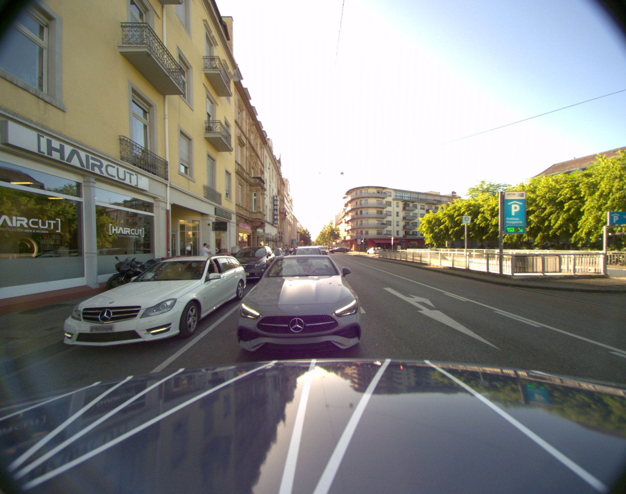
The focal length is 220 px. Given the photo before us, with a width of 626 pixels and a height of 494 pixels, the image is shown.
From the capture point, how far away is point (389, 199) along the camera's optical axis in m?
63.2

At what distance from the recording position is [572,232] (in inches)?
724

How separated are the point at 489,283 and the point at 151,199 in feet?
49.0

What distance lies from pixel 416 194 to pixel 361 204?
20.2m

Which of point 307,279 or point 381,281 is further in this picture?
point 381,281

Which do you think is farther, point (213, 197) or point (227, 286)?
point (213, 197)

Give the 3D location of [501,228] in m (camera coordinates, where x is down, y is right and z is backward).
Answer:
(-0.97, 8.73, -10.26)

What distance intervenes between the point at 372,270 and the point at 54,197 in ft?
47.7

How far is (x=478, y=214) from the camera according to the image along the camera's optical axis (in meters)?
26.4

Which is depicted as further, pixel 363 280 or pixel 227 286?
pixel 363 280

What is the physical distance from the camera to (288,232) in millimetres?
61342

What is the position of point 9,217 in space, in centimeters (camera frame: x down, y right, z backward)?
(-125, -1197, -864)

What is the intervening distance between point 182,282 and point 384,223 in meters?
60.4

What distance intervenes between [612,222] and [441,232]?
2261 centimetres

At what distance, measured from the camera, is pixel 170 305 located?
12.2 ft

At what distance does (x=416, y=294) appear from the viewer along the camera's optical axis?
7605 mm

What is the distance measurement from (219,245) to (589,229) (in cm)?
2880

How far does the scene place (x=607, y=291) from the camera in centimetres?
738

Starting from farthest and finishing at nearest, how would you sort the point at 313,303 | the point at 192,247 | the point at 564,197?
the point at 564,197 → the point at 192,247 → the point at 313,303

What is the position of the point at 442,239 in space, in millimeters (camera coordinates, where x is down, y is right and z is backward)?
(-1358, 18201, -31099)

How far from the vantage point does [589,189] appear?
15282 mm

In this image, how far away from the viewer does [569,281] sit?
9291 mm

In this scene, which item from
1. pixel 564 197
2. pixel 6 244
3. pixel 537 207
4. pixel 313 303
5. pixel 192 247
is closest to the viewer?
pixel 313 303
